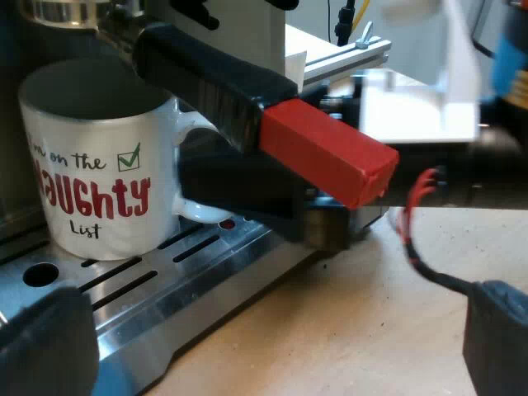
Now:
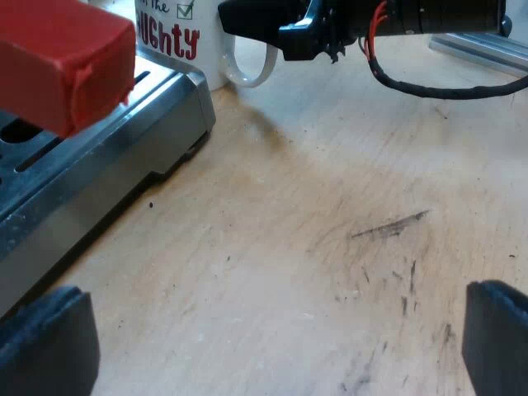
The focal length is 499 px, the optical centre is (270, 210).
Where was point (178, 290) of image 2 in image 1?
[337, 340]
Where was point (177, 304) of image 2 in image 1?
[335, 350]
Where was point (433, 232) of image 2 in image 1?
out of view
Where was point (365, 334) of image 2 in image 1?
out of view
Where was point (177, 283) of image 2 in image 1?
[337, 334]
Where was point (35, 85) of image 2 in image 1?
[344, 179]
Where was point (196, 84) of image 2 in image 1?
hidden
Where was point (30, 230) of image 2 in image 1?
[246, 263]
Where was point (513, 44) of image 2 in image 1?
out of view
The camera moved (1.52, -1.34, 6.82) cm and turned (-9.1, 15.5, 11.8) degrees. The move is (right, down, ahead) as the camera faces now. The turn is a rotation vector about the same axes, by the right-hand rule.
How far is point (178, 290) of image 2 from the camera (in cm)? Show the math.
Same point in image 1: (337, 340)
Lens distortion: small
Corrected for the turn = (337, 340) rotated by (9.1, -15.5, -11.8) degrees = (218, 256)
Parallax in x = 218 − 178 = 40 px
Pixels from centre = 218 − 270 = -52 px
Depth = (focal length × move right − pixels from centre × move ahead) / parallax = (499 × 1.52 − (-52) × 6.82) / 40 = (758.48 − (-354.64)) / 40 = 1113.12 / 40 = 27.8 cm
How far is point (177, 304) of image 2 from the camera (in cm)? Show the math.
Same point in image 1: (335, 350)
Lens distortion: small
Corrected for the turn = (335, 350) rotated by (9.1, -15.5, -11.8) degrees = (218, 265)
Parallax in x = 218 − 177 = 41 px
Pixels from centre = 218 − 270 = -52 px
Depth = (focal length × move right − pixels from centre × move ahead) / parallax = (499 × 1.52 − (-52) × 6.82) / 41 = (758.48 − (-354.64)) / 41 = 1113.12 / 41 = 27.1 cm
